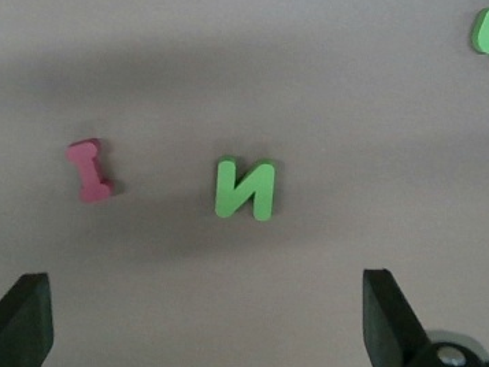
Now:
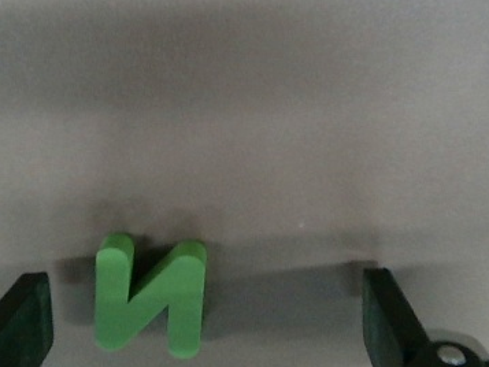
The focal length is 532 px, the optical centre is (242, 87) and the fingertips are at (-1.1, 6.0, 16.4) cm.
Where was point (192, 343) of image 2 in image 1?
[267, 212]
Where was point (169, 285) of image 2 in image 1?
[256, 180]
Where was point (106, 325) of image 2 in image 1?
[221, 202]
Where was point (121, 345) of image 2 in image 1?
[229, 214]
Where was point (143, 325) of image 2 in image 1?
[241, 202]
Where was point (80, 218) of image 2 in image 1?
[207, 147]
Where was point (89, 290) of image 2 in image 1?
[210, 187]
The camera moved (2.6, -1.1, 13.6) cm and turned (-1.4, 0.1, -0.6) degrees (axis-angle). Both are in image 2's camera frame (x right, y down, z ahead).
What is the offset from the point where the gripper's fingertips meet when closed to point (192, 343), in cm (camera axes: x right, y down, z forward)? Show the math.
Same point in image 1: (267, 212)
Lens distortion: small
With the camera's turn undone = (267, 212) rotated by (1.4, -0.1, 0.6) degrees = (265, 199)
Parallax in y = 199 - 343 = -144 px
Pixels from centre = 199 - 87 = 112 px
Depth = (focal length · move down - pixels from centre · move ahead) / parallax = (532 · (-1.1) - 112 · 13.6) / (-144) = (-585.2 - 1523.2) / (-144) = -2108.4 / (-144) = 14.6 cm
Right of the camera = (x - centre x) · depth / focal length = (192 - 242) · 14.6 / 532 = -1.4 cm
Down from the camera = (y - centre y) · depth / focal length = (343 - 87) · 14.6 / 532 = 7.0 cm
Offset = (right, down, depth) - fingertips = (-1.4, 7.0, 14.6) - (-1.1, 6.0, 16.4) = (-0.3, 1.0, -1.8) cm
Would the fingertips close on that exact spot? yes
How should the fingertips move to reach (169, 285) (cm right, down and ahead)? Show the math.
Same point in image 1: (256, 180)
Lens distortion: small
With the camera's turn undone = (256, 180) rotated by (1.4, -0.1, 0.6) degrees = (254, 167)
Parallax in y = 167 - 285 = -118 px
Pixels from centre = 167 - 87 = 80 px
Depth = (focal length · move down - pixels from centre · move ahead) / parallax = (532 · (-1.1) - 80 · 13.6) / (-118) = (-585.2 - 1088) / (-118) = -1673.2 / (-118) = 14.2 cm
Right of the camera = (x - centre x) · depth / focal length = (169 - 242) · 14.2 / 532 = -1.9 cm
Down from the camera = (y - centre y) · depth / focal length = (285 - 87) · 14.2 / 532 = 5.3 cm
Offset = (right, down, depth) - fingertips = (-1.9, 5.3, 14.2) - (-1.1, 6.0, 16.4) = (-0.8, -0.7, -2.2) cm
Would the fingertips close on that exact spot? yes
